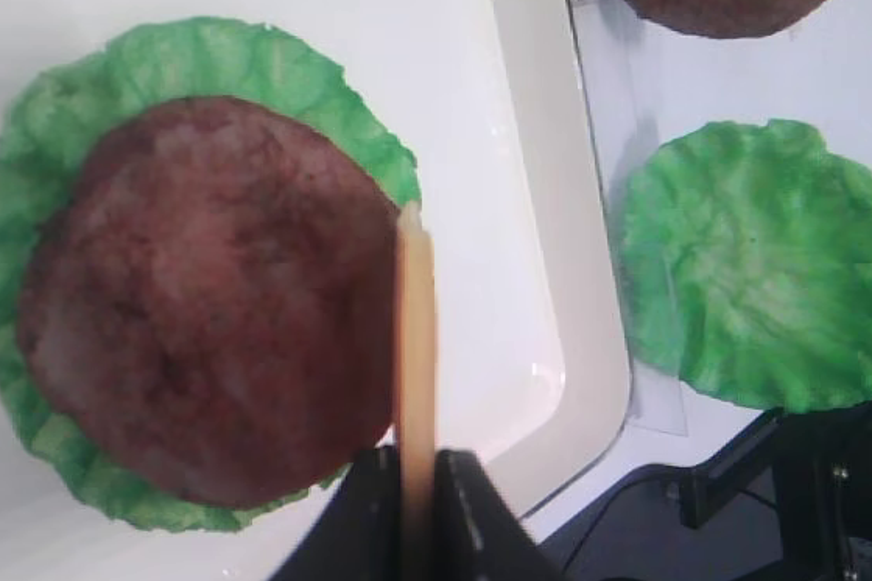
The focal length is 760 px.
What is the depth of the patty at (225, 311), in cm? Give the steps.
Actual span ≈ 8.4 cm
Edges: (130, 469), (329, 141)
Span in pixels = √((329 - 130)² + (469 - 141)²) = 384 px
Depth = focal length × actual span / span in pixels = 760 × 8.4 / 384 = 16.6 cm
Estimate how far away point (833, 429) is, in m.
0.434
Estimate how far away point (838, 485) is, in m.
0.430
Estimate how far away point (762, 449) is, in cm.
44.3
